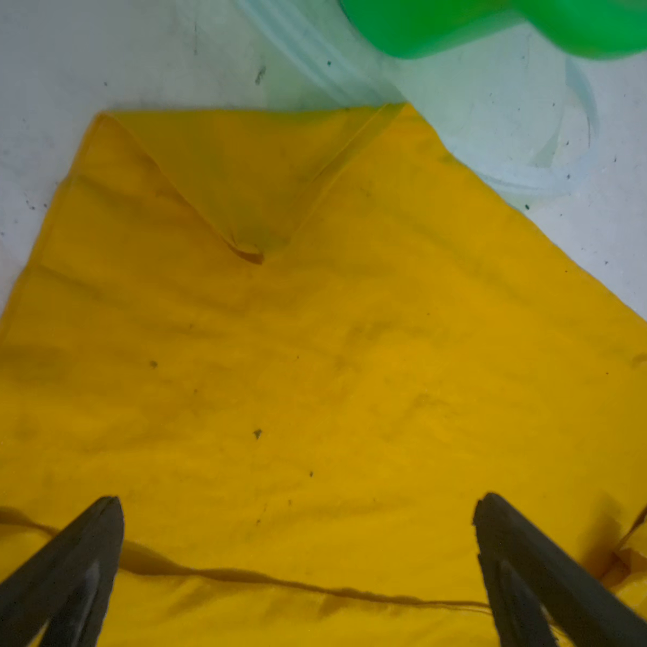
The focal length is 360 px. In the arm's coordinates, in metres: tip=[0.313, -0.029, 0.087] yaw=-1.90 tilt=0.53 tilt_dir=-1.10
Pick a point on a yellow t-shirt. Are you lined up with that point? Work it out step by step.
Yellow t-shirt: pixel (301, 346)
Where the gripper would land: (233, 417)
Error right in the picture ≈ 0.032 m
Error up in the picture ≈ 0.028 m
Picture right, in the arm's axes = (cos(yaw), sin(yaw)) = (cos(-1.90), sin(-1.90)) = (-0.323, -0.946)
Picture up, in the arm's axes = (-sin(yaw), cos(yaw)) = (0.946, -0.323)
Move = error right × picture right + error up × picture up = 0.032 × (-0.323, -0.946) + 0.028 × (0.946, -0.323) = (0.016, -0.039) m
Target = tip + move = (0.313, -0.029) + (0.016, -0.039) = (0.329, -0.068) m
Distance to move = √(0.016² + (-0.039)²) = 0.042 m
Lined up (within 0.02 m)? 0.042 ≥ 0.02, so no
